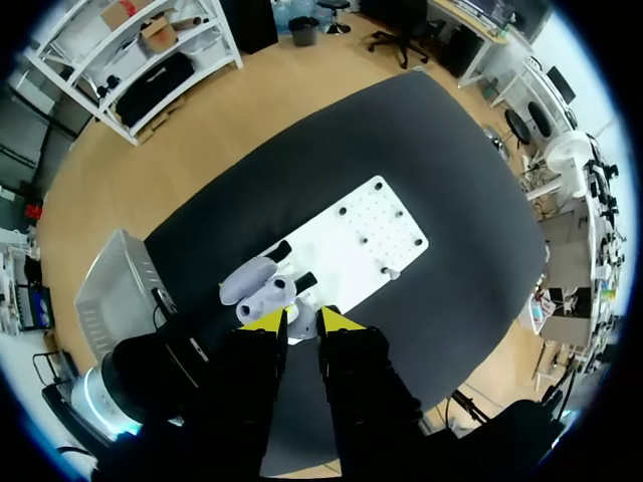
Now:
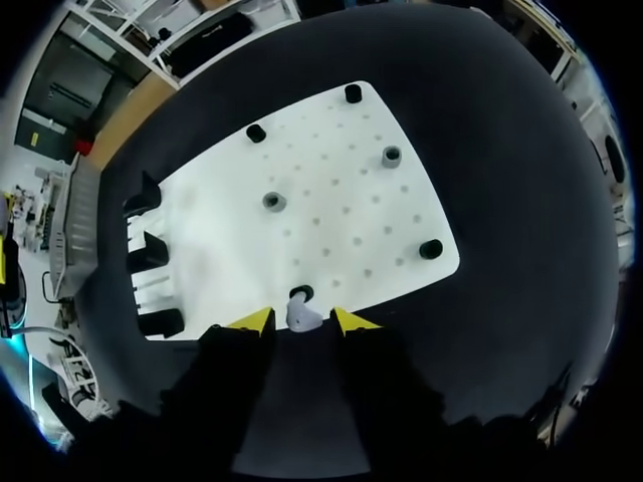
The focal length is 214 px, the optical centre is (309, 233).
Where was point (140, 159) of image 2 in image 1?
[223, 227]
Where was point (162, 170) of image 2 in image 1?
[265, 234]
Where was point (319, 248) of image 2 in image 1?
[384, 253]
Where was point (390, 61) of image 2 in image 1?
[384, 155]
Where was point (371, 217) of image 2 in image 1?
[397, 237]
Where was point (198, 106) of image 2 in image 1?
[275, 187]
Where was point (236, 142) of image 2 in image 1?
[329, 214]
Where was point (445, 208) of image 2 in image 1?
[419, 226]
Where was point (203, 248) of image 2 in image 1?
[332, 270]
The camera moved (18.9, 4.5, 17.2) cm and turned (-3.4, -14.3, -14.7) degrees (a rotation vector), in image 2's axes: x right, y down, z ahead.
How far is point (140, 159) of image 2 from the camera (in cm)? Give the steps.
In image 1: (223, 227)
Lens distortion: too large to triangulate
Estimated depth ≈ 21.8 cm
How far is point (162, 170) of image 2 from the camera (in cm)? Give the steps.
In image 1: (265, 234)
Lens distortion: too large to triangulate
Estimated depth ≈ 19.4 cm
